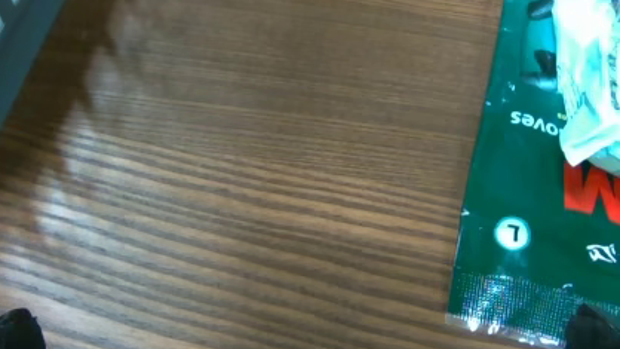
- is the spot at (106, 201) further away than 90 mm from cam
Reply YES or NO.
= YES.
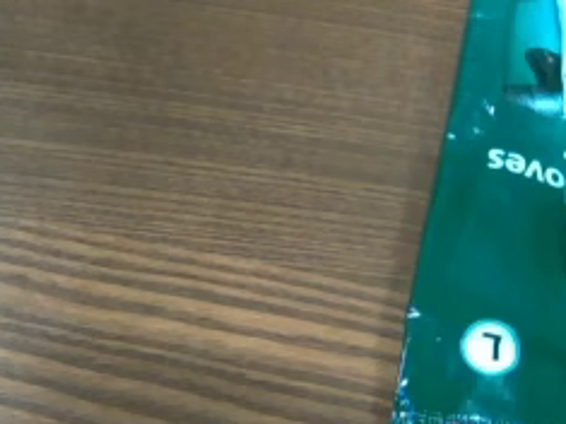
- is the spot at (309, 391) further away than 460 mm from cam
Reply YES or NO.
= NO.
